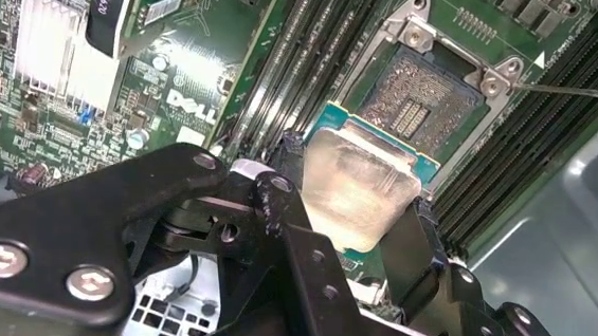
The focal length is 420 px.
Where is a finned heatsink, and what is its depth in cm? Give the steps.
Location: (57, 62)
Endpoints: (17, 40), (119, 63)
Apparent size = sqrt((119 - 17)^2 + (63 - 40)^2) = 105 px
True size: about 4.5 cm
Distance = focal length * true size / apparent size = 420 * 4.5 / 105 = 18.0 cm
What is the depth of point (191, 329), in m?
0.30
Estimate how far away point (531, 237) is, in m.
0.23
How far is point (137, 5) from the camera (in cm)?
12.5
